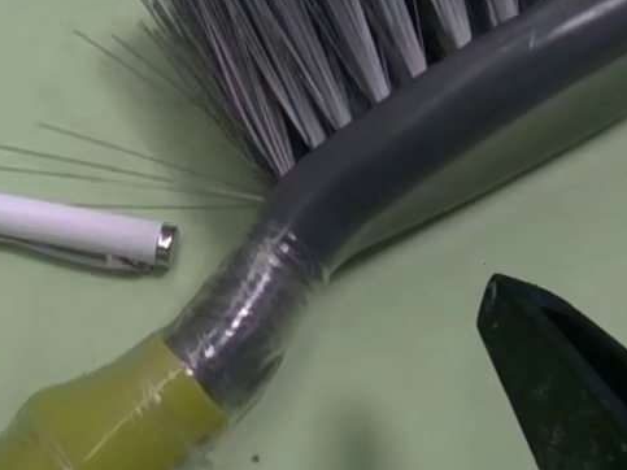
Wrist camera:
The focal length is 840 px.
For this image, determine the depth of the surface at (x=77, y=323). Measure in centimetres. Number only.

17.2

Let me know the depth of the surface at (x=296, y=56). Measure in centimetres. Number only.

15.6

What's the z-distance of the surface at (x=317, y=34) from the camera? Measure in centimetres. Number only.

15.9

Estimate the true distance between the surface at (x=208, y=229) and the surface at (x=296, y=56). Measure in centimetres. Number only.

4.2

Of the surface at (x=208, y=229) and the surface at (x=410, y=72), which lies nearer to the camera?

surface at (x=410, y=72)

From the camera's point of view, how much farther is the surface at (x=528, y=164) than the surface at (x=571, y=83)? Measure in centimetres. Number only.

2.8

